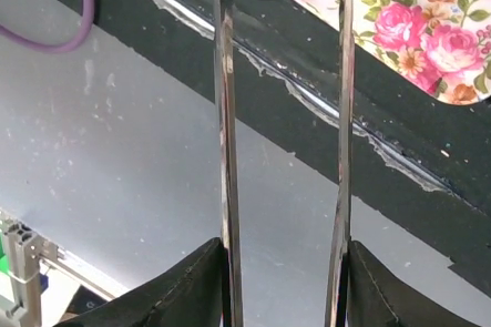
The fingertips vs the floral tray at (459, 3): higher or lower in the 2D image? lower
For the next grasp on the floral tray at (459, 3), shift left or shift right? right
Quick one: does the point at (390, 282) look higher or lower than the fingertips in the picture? lower
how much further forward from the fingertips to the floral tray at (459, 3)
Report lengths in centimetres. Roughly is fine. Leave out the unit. 13
